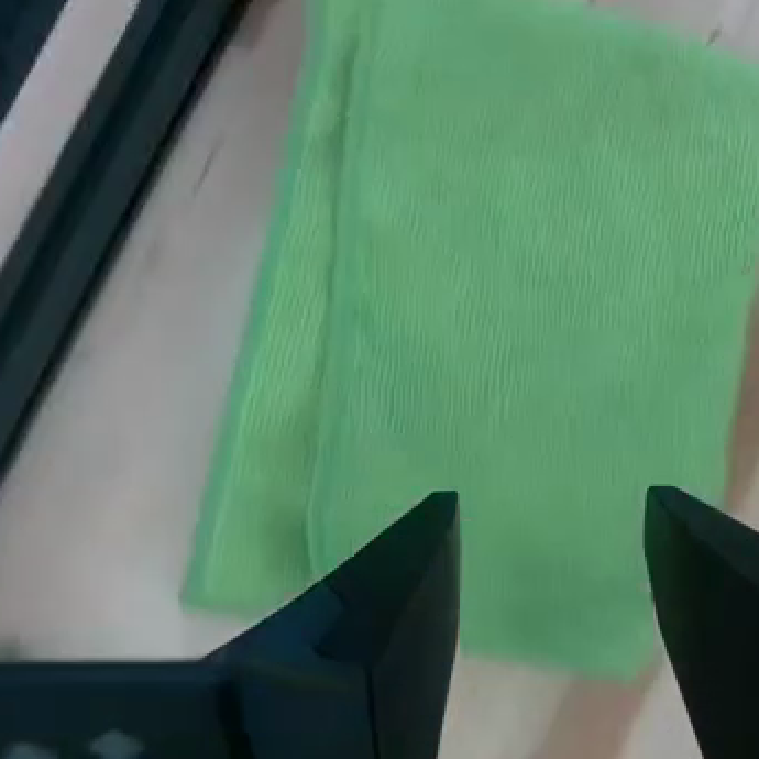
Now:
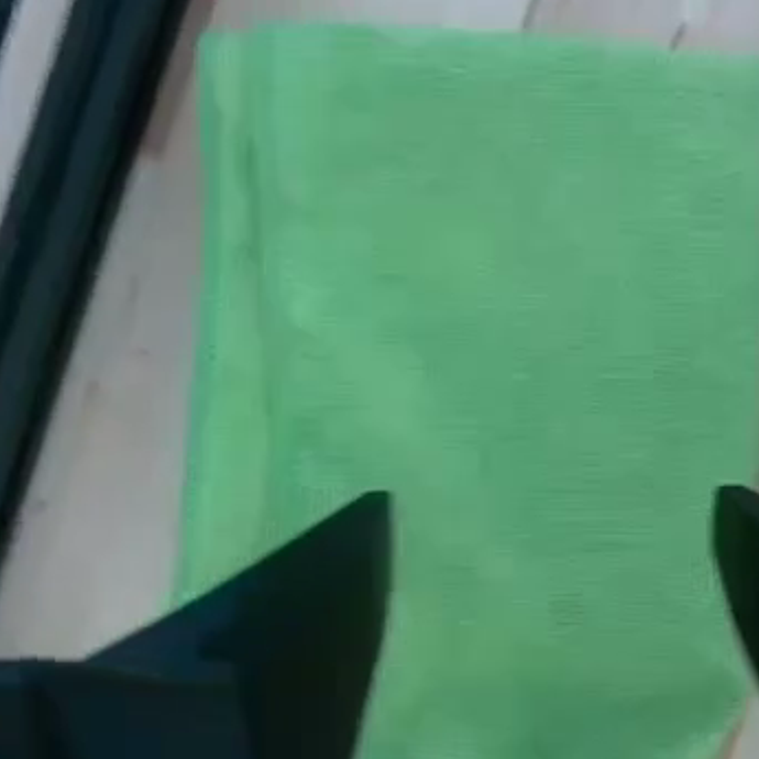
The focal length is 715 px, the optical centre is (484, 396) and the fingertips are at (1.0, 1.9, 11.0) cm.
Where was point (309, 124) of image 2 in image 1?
[406, 46]
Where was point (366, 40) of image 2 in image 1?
out of view
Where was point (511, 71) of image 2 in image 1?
[580, 38]
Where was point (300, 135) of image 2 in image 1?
[397, 54]
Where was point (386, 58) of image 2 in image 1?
[481, 8]
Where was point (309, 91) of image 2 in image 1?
[413, 18]
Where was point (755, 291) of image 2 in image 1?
[746, 272]
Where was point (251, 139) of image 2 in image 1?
[354, 48]
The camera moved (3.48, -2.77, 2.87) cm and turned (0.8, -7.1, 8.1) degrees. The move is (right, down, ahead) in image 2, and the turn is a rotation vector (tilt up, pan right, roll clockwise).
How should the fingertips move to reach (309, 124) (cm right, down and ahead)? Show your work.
In image 1: (406, 46)
Lens distortion: small
With the camera's turn undone = (406, 46) rotated by (-0.8, 7.1, -8.1) degrees = (448, 70)
Disparity in x = 448 - 309 = 139 px
Pixels from centre = 448 - 484 = -36 px
Depth = (focal length * move right - pixels from centre * move ahead) / disparity = (715 * 3.48 - (-36) * 2.87) / 139 = (2488.2 - (-103.32)) / 139 = 2591.52 / 139 = 18.6 cm
Right of the camera = (x - centre x) * depth / focal length = (309 - 484) * 18.6 / 715 = -4.6 cm
Down from the camera = (y - centre y) * depth / focal length = (124 - 396) * 18.6 / 715 = -7.1 cm
From the fingertips = (right, down, depth) - fingertips = (-4.6, -7.1, 18.6) - (1.0, 1.9, 11.0) = (-5.6, -9.0, 7.6) cm
Would the fingertips close on that exact spot? no
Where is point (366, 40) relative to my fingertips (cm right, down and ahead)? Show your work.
In image 1: out of view, so can't triangulate
Depth by eye ~ 19.0 cm
Right of the camera = (x - centre x) * depth / focal length = (366 - 484) * 19.0 / 715 = -3.1 cm
Down from the camera = (y - centre y) * depth / focal length = (40 - 396) * 19.0 / 715 = -9.5 cm
From the fingertips = (right, down, depth) - fingertips = (-3.1, -9.5, 19.0) - (1.0, 1.9, 11.0) = (-4.1, -11.4, 8.0) cm
Would the fingertips close on that exact spot? no
